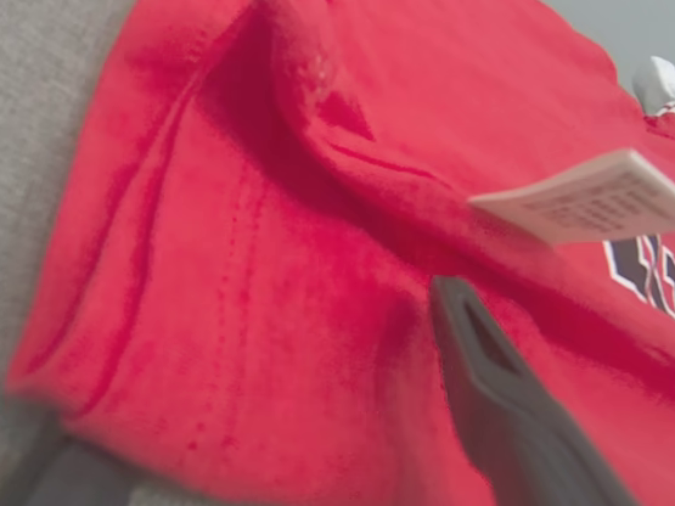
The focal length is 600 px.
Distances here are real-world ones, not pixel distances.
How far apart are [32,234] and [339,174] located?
0.05 meters

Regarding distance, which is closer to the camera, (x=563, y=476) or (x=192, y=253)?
(x=563, y=476)

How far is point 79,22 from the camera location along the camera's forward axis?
98mm

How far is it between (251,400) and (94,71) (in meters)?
0.06

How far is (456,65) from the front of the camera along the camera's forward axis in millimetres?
169

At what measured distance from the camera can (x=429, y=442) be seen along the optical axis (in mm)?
111

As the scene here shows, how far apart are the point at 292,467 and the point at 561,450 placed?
3.8 cm

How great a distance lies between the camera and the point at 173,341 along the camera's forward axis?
83 mm

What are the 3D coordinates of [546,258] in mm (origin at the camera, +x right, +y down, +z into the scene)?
(45, 1, 133)

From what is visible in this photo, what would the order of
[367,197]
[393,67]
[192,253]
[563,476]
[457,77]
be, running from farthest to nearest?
1. [457,77]
2. [393,67]
3. [367,197]
4. [192,253]
5. [563,476]

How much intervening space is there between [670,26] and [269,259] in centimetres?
70.4

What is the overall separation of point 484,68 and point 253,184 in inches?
4.30

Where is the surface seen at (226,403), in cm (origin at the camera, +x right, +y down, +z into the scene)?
(-1.6, 2.1, 8.5)

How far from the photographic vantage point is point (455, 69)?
0.17 meters

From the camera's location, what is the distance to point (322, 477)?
9.4 centimetres

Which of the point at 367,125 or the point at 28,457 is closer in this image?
the point at 28,457

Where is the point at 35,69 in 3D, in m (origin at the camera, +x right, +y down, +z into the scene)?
(-0.047, -0.028, 0.090)

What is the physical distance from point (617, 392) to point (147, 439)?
0.404 feet

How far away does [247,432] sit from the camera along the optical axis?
8.7 centimetres

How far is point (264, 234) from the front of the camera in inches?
3.97

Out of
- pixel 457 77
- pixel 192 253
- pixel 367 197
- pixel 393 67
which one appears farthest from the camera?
pixel 457 77

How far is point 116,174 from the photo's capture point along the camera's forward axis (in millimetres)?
90
